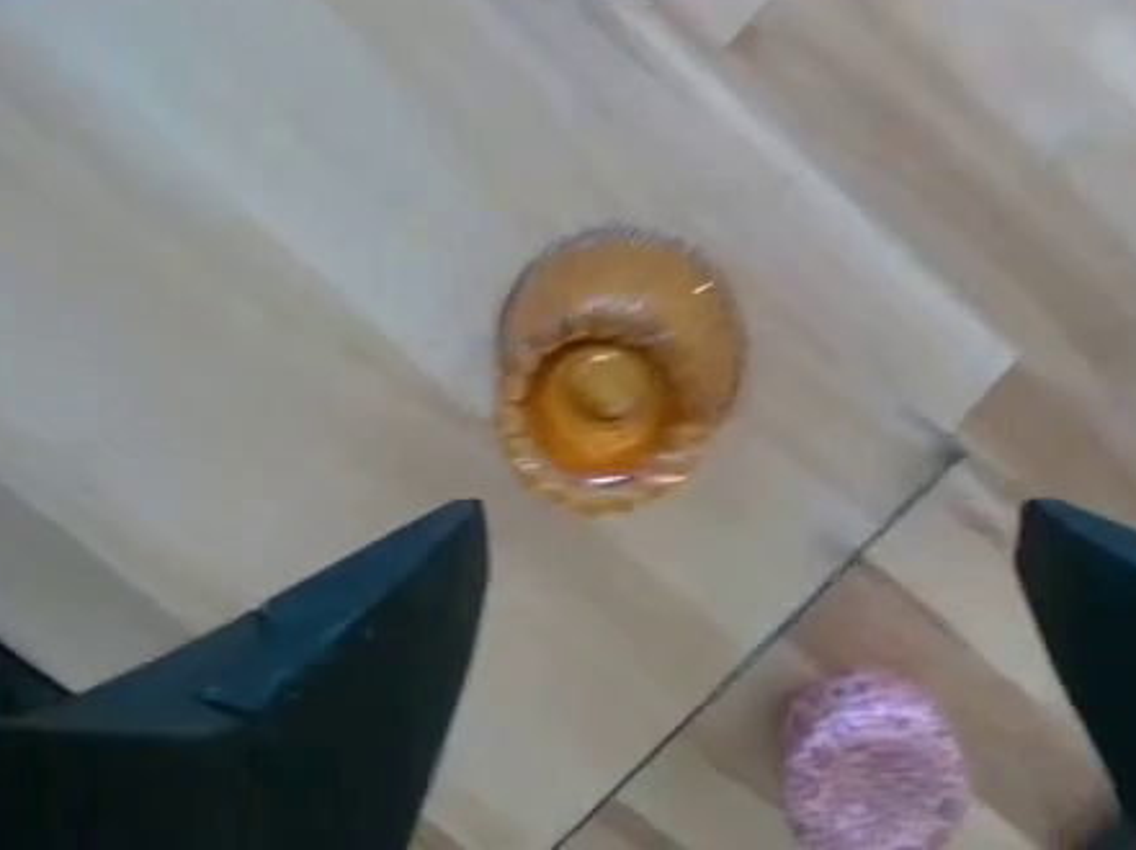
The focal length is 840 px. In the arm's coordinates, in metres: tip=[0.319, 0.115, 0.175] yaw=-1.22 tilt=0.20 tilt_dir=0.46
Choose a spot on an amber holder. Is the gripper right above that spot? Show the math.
Amber holder: pixel (619, 400)
Going straight down, the gripper lands at: (738, 375)
Gap right in the picture: about -0.033 m
Gap up in the picture: about -0.005 m
Picture right, in the arm's axes = (cos(yaw), sin(yaw)) = (cos(-1.22), sin(-1.22)) = (0.344, -0.939)
Picture up, in the arm's axes = (-sin(yaw), cos(yaw)) = (0.939, 0.344)
Move = gap right * picture right + gap up * picture up = -0.033 * (0.344, -0.939) + (-0.005) * (0.939, 0.344) = (-0.016, 0.029) m
New position = tip + move = (0.319, 0.115) + (-0.016, 0.029) = (0.303, 0.144) m
Distance to move = sqrt((-0.016)^2 + 0.029^2) = 0.033 m
Lined up (within 0.02 m)? 0.033 >= 0.02, so no
